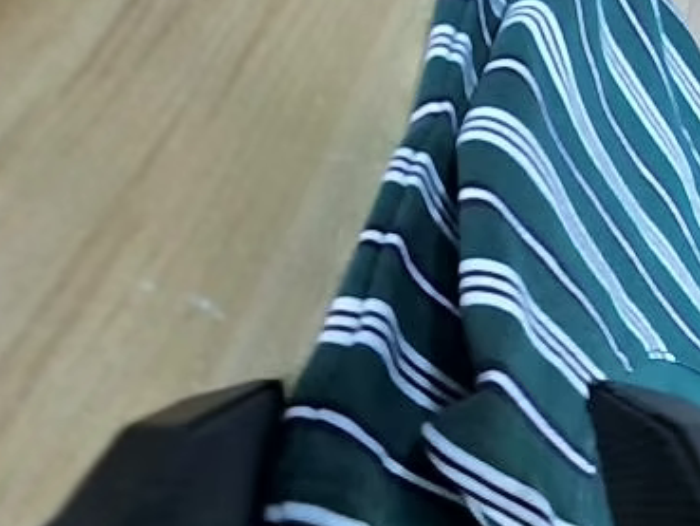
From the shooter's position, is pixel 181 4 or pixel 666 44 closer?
pixel 181 4

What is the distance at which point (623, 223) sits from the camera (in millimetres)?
180

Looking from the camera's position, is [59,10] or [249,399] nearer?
[249,399]

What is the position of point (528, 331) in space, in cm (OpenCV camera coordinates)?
(4.1, 1.6, 13.0)

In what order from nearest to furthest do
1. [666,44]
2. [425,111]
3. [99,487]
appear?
[99,487] < [425,111] < [666,44]

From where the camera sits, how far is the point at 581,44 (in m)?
0.186

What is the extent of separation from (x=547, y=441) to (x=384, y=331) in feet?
0.147

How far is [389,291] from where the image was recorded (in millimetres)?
121

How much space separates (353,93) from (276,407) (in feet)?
0.277

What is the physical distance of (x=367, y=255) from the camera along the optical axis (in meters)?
0.124

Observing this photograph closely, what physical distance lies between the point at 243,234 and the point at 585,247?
0.095 metres

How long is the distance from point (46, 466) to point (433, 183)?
0.321 feet

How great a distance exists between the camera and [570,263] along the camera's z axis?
0.152m

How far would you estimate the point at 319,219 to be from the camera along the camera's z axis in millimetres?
130

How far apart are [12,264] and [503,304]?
0.313ft

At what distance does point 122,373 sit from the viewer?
4.06 inches

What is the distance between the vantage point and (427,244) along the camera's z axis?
13.0 cm

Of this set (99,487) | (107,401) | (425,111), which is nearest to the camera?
(99,487)

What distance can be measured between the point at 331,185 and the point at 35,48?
0.060m

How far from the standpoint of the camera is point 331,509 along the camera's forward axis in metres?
0.100

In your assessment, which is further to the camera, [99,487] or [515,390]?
[515,390]

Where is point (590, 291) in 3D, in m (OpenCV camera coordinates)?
(0.066, 0.008, 0.156)

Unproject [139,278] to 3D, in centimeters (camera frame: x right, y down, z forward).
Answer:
(-3.9, 0.3, 11.0)
